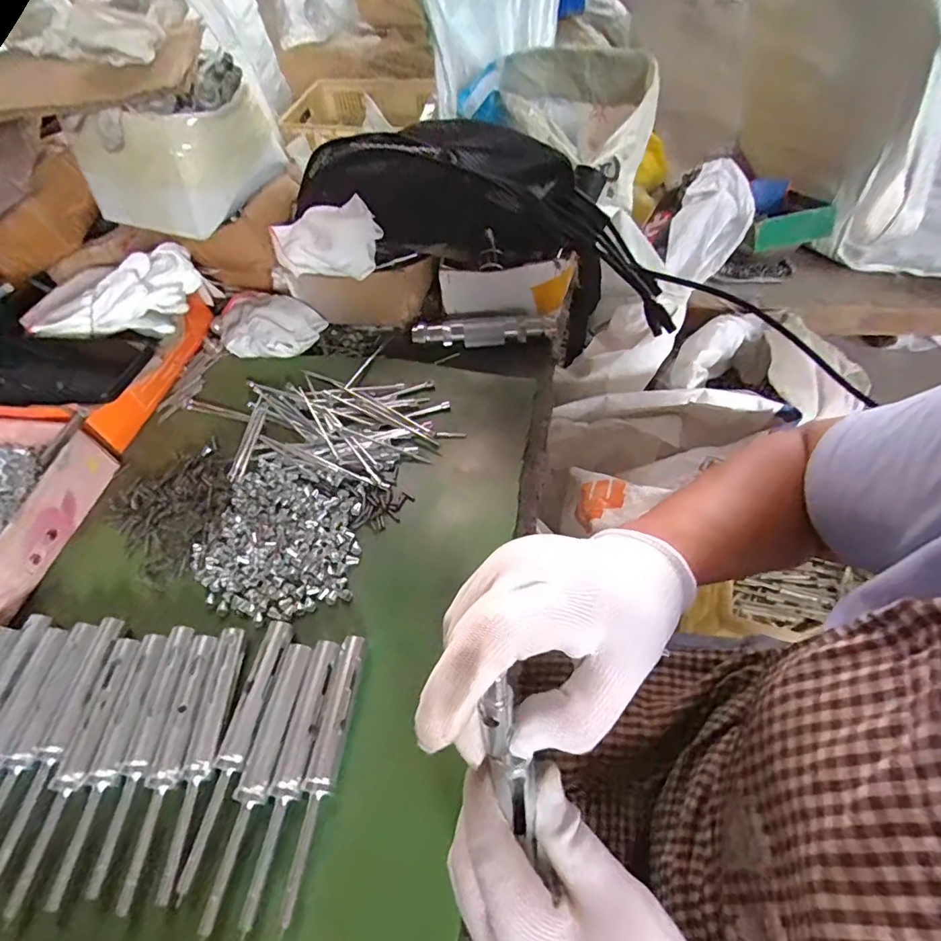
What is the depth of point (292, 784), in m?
0.29
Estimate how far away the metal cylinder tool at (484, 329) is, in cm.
51.0
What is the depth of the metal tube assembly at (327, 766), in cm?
30.0
